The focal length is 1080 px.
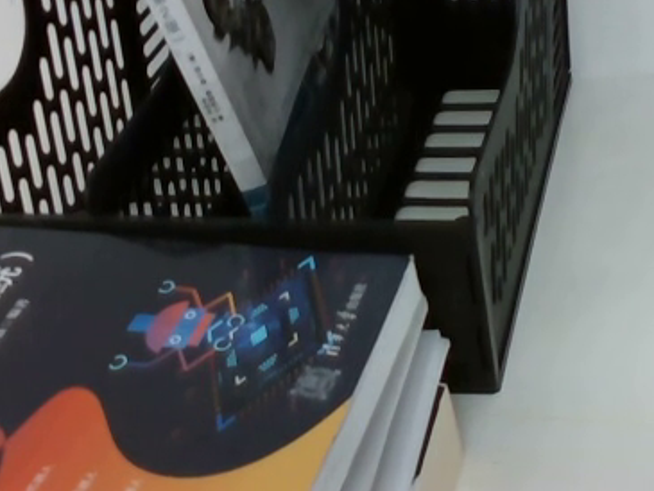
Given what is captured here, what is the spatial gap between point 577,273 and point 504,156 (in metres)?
0.082

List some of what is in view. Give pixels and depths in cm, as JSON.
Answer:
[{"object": "stand", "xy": [515, 101], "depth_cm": 46.9}]

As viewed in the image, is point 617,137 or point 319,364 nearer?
point 319,364

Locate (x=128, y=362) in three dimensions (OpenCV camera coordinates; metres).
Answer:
(-0.067, 0.040, 0.374)

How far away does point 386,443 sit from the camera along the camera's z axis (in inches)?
14.65

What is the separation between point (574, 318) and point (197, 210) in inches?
7.89

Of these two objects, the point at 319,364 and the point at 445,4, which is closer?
the point at 319,364

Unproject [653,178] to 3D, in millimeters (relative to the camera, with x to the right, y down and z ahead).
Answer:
(164, -34, 539)

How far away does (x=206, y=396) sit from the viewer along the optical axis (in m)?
0.354

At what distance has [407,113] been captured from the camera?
1.989 feet

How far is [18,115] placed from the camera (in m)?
0.538

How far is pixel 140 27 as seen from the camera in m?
0.620

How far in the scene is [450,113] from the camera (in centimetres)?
61.7

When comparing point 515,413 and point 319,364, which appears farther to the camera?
point 515,413

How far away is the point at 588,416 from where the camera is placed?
0.431m

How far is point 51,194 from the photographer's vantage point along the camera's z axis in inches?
21.84

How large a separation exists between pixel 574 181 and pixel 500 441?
0.173 meters

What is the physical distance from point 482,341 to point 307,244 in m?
0.082
